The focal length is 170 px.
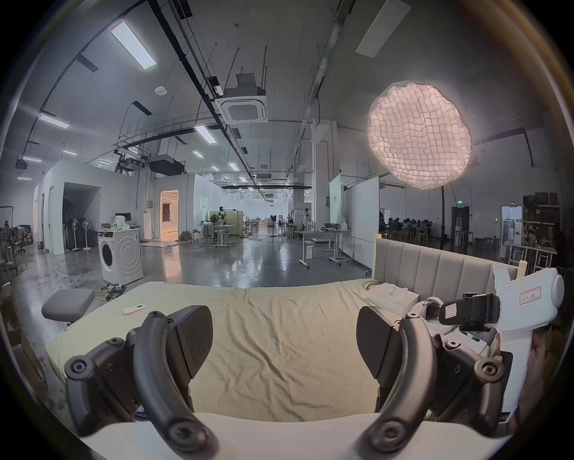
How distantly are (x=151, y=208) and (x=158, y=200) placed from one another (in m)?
0.497

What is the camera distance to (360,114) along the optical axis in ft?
16.058

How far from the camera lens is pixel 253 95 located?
247.9 cm

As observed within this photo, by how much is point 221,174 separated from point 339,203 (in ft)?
17.655

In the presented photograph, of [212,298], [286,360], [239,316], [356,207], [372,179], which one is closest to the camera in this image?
[286,360]

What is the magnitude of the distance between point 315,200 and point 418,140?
16.852 ft

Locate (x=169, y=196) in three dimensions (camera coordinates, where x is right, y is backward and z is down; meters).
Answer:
(-5.156, -6.161, -1.518)

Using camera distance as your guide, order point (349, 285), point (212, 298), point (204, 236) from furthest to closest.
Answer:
point (204, 236) → point (349, 285) → point (212, 298)

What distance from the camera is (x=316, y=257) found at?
431.3 centimetres

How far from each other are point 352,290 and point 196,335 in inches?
48.55

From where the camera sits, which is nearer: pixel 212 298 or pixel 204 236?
pixel 212 298

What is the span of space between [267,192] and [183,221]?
147.50 inches

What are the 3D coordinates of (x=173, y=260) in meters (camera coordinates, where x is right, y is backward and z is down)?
(-2.837, -3.590, 0.737)

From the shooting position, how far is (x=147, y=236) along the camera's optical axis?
549.8 centimetres

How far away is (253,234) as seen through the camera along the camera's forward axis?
664.2 centimetres

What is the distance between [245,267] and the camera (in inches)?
133.72

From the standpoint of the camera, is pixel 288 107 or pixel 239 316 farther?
pixel 288 107

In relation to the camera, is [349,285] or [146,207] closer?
[349,285]

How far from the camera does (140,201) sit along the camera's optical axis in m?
5.257

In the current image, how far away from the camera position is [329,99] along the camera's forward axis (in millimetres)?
4374

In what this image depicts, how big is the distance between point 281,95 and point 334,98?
1.699 m

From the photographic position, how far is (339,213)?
165.42 inches

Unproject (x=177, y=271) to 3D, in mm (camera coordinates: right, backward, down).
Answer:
(-2168, -2854, 810)
